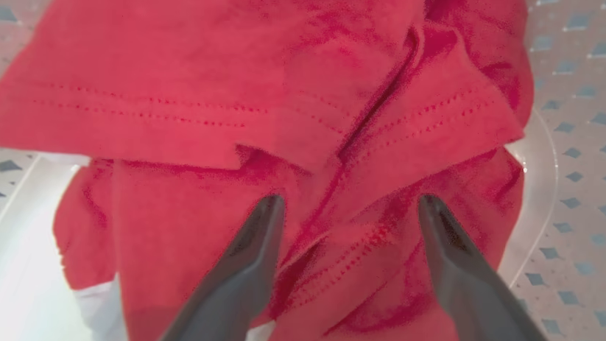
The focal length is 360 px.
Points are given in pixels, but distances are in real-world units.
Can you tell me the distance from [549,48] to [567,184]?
0.049m

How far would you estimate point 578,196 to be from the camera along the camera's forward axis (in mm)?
110

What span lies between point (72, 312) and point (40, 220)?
0.043 metres

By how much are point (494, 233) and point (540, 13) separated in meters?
0.075

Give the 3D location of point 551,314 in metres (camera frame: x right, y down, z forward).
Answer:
(0.084, 0.049, 0.107)

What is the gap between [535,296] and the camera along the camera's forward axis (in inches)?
4.60

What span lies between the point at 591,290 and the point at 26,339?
0.761 ft

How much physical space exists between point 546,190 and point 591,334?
53 millimetres

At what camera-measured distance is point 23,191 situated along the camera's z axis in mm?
164

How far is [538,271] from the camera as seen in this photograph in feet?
0.392

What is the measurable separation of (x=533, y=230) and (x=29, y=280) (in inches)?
8.48

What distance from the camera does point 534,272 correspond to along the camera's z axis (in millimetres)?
121

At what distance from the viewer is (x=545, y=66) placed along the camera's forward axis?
0.355 feet

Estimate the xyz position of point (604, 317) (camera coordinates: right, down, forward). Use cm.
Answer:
(8.8, 4.3, 9.0)

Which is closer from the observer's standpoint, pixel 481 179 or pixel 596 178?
pixel 596 178

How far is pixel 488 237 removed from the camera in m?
0.122

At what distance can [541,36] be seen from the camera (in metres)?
0.103

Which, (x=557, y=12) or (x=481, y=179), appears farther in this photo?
(x=481, y=179)

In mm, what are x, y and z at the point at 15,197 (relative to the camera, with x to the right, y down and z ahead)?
(-117, 11, 163)

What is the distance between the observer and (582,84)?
0.100 meters
